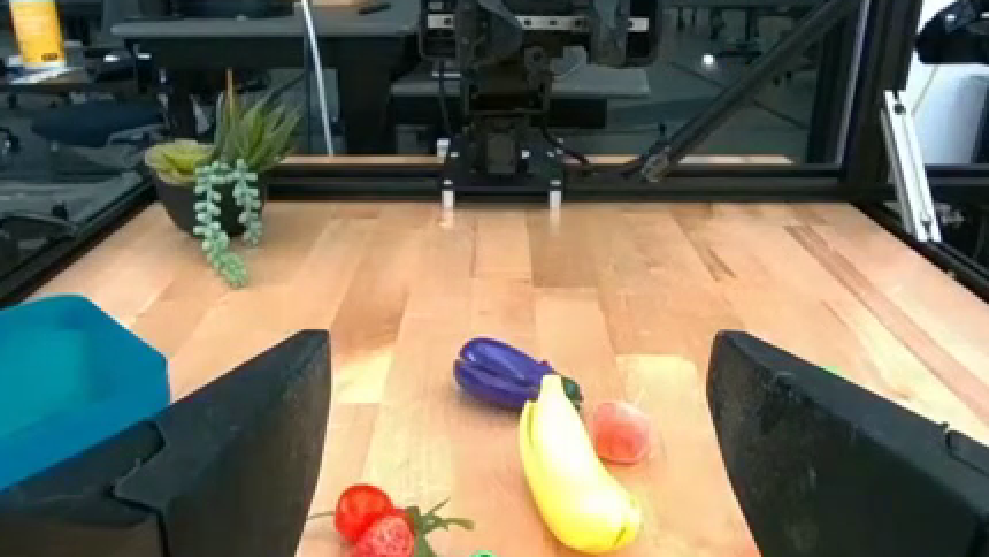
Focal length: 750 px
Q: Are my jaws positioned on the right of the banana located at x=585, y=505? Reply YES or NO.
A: NO.
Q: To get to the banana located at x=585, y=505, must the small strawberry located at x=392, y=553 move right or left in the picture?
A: Right.
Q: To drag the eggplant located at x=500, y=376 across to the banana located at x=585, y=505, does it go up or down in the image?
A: Down.
